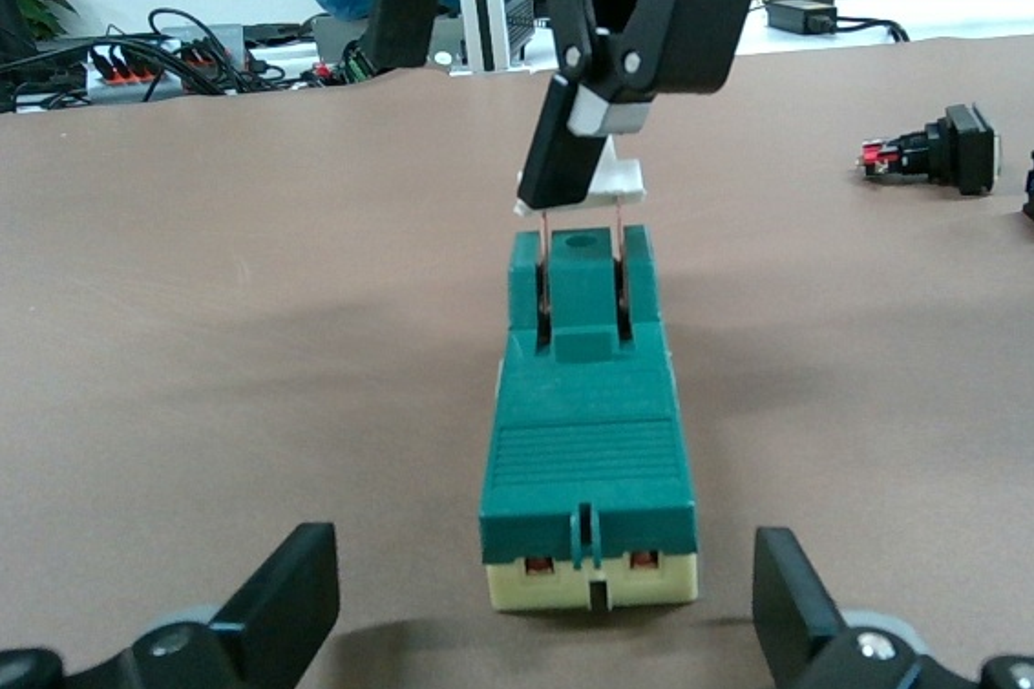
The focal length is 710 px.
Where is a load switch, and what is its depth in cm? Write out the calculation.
Position in the image: (587, 435)
Edges: (494, 422), (677, 404)
Size in pixels = sqrt((677 - 494)^2 + (422 - 404)^2) = 184 px
Actual size ≈ 4.2 cm
Depth = focal length * actual size / size in pixels = 710 * 4.2 / 184 = 16.2 cm
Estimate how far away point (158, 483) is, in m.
0.195
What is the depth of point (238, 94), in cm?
69.7
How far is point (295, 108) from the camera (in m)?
0.618
